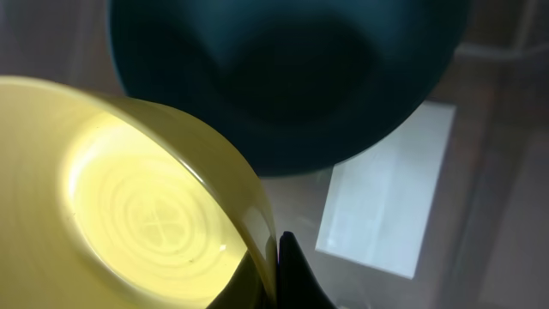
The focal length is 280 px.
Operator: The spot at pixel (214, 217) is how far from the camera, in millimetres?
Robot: 105mm.
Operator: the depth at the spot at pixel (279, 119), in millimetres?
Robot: 183mm.
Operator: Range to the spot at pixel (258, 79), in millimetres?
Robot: 187mm.
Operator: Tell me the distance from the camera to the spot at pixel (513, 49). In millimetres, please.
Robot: 183mm.
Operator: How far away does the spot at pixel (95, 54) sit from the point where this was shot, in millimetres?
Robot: 257mm.
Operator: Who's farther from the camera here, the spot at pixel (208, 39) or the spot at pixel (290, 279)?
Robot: The spot at pixel (208, 39).
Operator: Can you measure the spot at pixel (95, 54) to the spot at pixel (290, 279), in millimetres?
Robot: 284mm.
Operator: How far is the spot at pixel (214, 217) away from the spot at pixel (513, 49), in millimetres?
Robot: 219mm.
